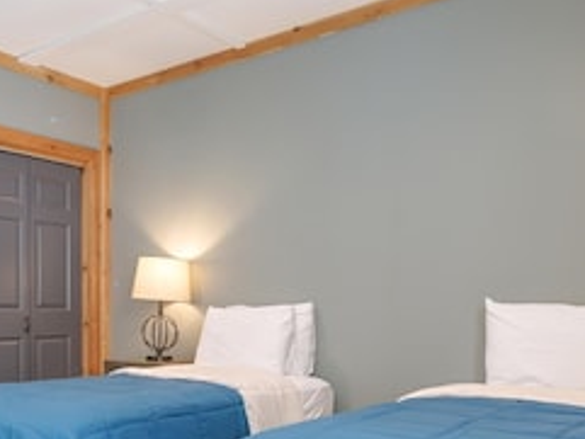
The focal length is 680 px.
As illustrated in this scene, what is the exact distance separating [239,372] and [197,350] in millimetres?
696

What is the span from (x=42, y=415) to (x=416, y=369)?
1.96m

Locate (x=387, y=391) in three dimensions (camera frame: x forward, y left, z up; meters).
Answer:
(3.57, -0.49, -0.93)

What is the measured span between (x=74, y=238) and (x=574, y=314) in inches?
131

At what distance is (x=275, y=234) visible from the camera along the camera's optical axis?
411cm

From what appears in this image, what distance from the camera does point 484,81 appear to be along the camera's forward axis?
354 centimetres

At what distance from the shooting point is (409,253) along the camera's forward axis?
11.9ft

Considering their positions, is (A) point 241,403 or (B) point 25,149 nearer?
(A) point 241,403

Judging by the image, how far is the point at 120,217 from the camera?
4883 mm

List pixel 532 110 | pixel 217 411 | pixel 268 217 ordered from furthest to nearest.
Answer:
pixel 268 217 → pixel 532 110 → pixel 217 411

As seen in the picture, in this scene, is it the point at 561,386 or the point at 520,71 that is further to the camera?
the point at 520,71

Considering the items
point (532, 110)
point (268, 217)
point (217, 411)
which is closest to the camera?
point (217, 411)

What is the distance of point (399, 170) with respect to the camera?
371 centimetres

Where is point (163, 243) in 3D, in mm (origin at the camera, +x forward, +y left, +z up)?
(4611, 893, -183)

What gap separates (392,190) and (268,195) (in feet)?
2.66

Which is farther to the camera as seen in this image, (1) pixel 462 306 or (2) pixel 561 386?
(1) pixel 462 306

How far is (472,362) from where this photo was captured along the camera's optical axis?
334 centimetres

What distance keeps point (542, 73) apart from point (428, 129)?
1.86ft

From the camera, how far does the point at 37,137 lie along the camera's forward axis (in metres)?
4.52

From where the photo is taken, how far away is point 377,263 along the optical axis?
3.71 metres

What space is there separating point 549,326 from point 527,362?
184 millimetres

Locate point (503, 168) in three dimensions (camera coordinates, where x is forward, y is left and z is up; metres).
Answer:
(3.42, -0.99, 0.21)

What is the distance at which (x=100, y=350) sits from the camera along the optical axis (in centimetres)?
479
